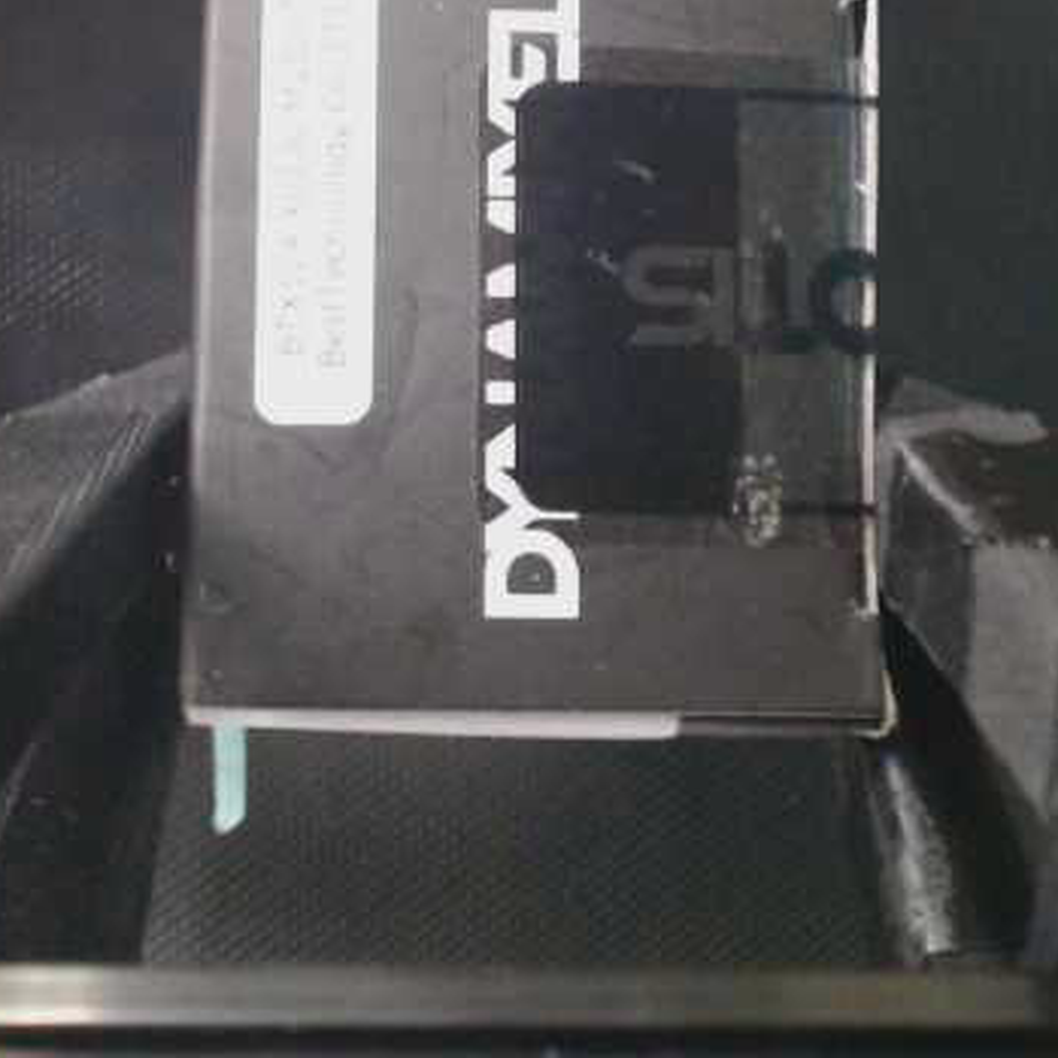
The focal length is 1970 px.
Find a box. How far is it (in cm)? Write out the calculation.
Location: (535, 344)
Edges: (197, 303), (873, 320)
Apparent span = √((873 − 197)² + (320 − 303)²) = 676 px
Physical span ≈ 4.5 cm
Depth = focal length × physical span ÷ apparent span = 1970 × 4.5 ÷ 676 = 13.1 cm
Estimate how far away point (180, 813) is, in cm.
18.6
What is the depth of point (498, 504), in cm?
12.8
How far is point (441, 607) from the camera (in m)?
0.127
